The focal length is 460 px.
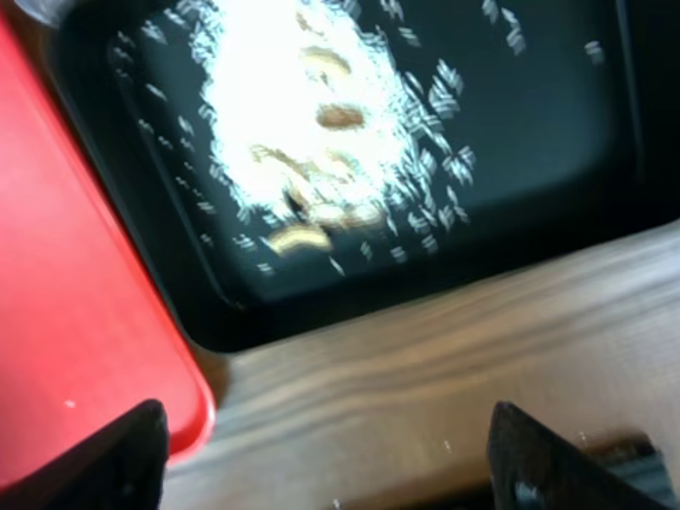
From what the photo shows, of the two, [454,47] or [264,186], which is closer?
[454,47]

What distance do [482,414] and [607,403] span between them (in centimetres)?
7.8

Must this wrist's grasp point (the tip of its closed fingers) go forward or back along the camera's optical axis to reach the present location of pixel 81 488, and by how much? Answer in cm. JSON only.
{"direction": "back", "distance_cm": 3.3}

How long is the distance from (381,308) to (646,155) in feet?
0.515

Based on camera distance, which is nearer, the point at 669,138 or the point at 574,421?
the point at 669,138

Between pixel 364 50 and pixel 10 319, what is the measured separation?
0.273 meters

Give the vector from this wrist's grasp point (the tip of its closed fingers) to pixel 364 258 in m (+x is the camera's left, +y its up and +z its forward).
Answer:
(-0.017, 0.033, 0.170)

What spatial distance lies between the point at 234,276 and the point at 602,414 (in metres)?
0.250

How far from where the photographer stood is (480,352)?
28.6 centimetres

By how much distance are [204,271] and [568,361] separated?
0.751 feet

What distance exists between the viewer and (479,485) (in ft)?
1.052

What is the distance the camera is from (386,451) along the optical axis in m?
0.314

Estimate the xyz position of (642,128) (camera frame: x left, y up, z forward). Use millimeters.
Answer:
(-153, 64, 235)

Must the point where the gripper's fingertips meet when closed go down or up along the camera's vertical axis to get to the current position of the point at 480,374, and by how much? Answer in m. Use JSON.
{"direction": "down", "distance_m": 0.041}

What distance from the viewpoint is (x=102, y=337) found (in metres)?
0.289

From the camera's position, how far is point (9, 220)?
26.5cm

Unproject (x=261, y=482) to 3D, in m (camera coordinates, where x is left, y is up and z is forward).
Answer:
(0.056, -0.163, 0.327)

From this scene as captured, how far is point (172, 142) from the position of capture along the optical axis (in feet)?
0.809

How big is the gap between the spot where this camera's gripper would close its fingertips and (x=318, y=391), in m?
0.212

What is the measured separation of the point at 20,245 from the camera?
0.270 m

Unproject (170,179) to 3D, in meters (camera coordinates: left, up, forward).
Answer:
(0.095, 0.042, 0.253)

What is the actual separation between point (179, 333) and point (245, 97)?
146 mm

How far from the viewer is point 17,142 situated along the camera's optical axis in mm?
249

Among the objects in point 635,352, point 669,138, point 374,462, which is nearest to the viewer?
point 669,138

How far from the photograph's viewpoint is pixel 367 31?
0.737 feet

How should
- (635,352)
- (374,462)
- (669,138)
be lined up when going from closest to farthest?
(669,138), (635,352), (374,462)
